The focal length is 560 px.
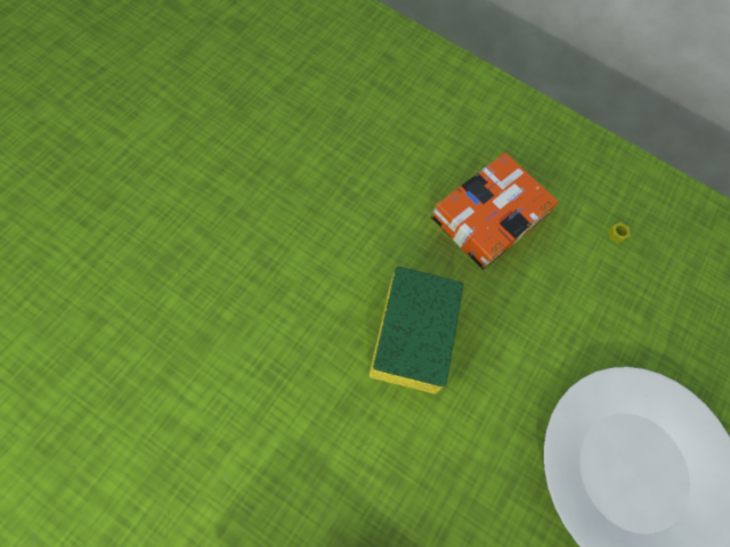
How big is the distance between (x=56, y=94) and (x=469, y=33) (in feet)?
1.948

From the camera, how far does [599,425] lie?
44.8cm

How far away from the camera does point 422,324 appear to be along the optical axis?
0.435m

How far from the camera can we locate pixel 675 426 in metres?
0.450

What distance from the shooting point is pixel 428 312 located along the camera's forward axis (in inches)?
17.29

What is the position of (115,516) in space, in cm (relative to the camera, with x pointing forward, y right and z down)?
(39.1, -17.5, 17.1)

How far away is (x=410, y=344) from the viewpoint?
0.427 meters

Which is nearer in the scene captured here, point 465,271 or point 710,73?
point 465,271

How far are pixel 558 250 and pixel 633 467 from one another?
0.630ft

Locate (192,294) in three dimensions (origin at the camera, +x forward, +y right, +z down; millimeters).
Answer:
(460, -142, 17)

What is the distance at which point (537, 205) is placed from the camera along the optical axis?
0.498 metres

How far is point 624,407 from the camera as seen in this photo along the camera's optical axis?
45.4cm

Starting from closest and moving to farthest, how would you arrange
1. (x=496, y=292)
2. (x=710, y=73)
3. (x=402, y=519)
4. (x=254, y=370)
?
(x=402, y=519) < (x=254, y=370) < (x=496, y=292) < (x=710, y=73)

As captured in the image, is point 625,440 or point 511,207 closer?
point 625,440

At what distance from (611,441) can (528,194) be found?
0.718ft

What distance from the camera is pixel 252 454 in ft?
1.367

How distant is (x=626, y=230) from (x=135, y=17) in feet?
1.732
